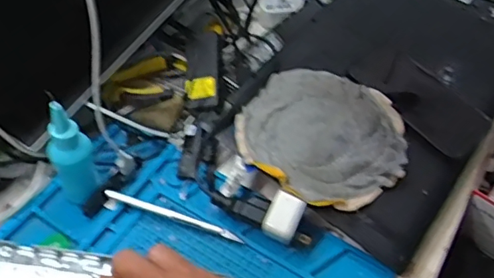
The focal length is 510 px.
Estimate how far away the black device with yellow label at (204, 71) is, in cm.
54.7
